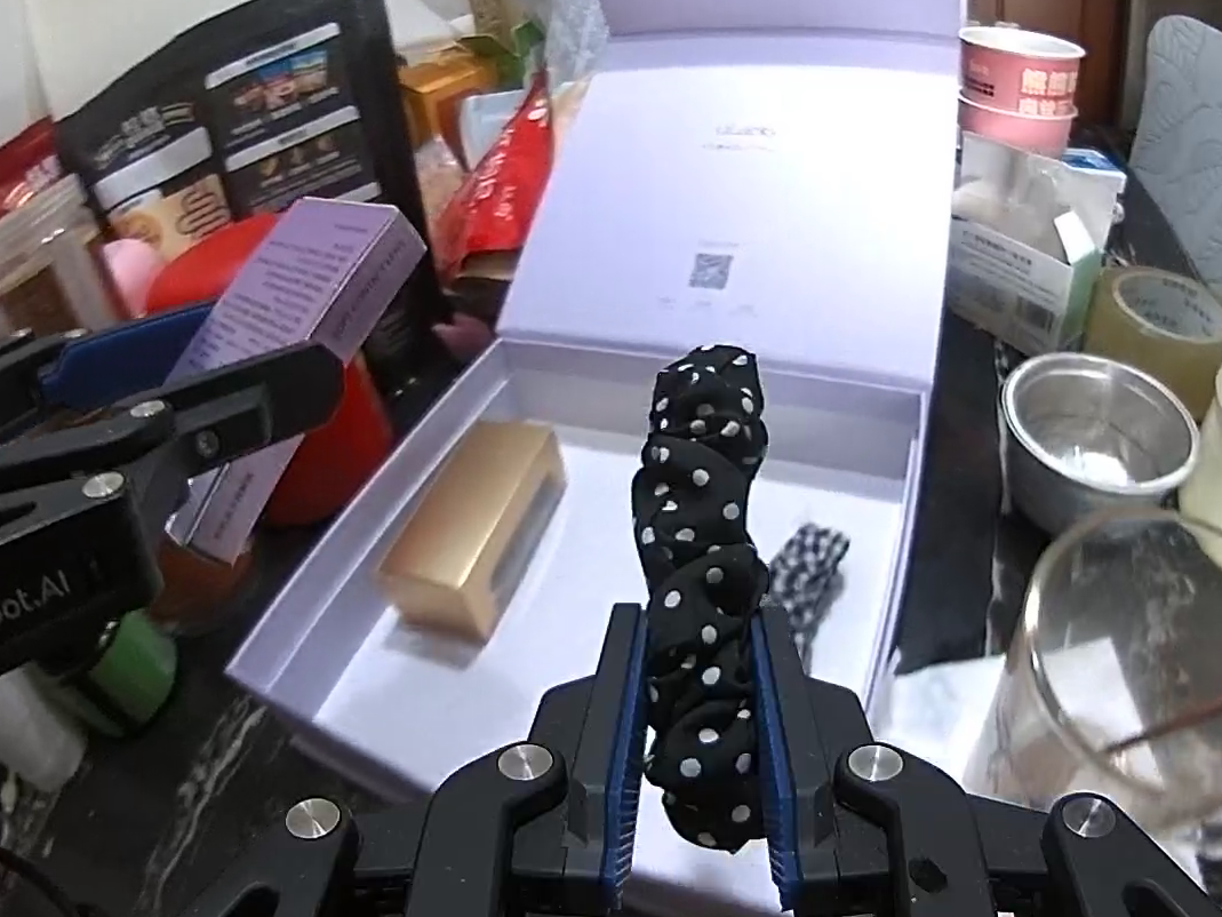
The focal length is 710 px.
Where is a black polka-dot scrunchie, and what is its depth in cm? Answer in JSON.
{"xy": [704, 529], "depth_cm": 12.7}
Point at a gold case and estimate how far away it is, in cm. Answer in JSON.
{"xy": [476, 529], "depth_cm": 27.8}
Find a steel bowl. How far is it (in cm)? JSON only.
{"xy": [1099, 444], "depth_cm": 31.5}
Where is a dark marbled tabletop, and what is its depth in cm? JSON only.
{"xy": [178, 758], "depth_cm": 23.7}
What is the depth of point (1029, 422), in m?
0.31
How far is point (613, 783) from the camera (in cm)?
7.5
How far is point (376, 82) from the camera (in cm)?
33.2
